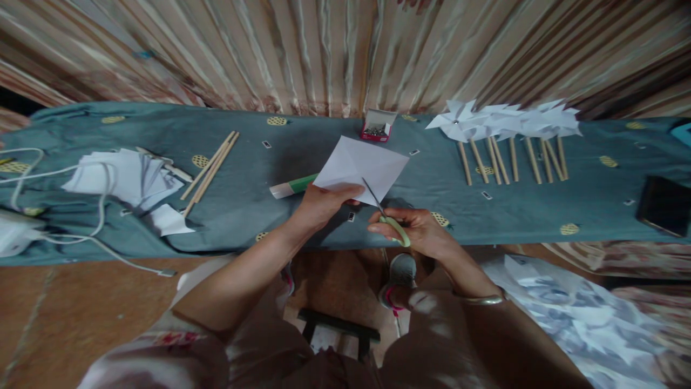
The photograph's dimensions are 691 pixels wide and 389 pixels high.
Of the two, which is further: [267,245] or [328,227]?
[328,227]

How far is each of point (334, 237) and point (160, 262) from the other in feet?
2.732

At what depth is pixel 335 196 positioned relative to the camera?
0.207 meters

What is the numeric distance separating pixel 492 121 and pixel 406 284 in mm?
642

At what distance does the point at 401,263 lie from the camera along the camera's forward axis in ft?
2.183

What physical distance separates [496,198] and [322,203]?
0.353 metres

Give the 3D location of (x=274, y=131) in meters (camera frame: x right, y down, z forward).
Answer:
(-0.131, -0.182, 0.350)

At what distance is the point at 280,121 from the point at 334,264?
0.655m

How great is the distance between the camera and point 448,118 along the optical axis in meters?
0.370

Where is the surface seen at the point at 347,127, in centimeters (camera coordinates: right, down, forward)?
(1.7, -20.1, 36.6)

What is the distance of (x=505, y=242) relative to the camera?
1.037ft

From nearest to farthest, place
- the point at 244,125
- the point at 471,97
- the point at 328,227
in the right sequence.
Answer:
the point at 328,227
the point at 244,125
the point at 471,97

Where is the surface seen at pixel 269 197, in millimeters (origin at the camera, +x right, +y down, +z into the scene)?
(-123, -2, 300)

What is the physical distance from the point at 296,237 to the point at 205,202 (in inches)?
8.05

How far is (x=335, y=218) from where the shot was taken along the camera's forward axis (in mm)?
300

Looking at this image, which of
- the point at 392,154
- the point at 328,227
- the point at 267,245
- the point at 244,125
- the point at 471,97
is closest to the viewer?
the point at 267,245

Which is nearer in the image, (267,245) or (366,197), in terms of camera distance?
(267,245)

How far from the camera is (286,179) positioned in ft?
1.044

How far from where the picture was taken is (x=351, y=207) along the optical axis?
0.305 meters

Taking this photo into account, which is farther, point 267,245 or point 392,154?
point 392,154

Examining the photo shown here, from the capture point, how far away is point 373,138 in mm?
350

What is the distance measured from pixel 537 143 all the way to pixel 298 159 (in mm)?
527

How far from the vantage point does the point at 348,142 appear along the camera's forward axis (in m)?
0.236
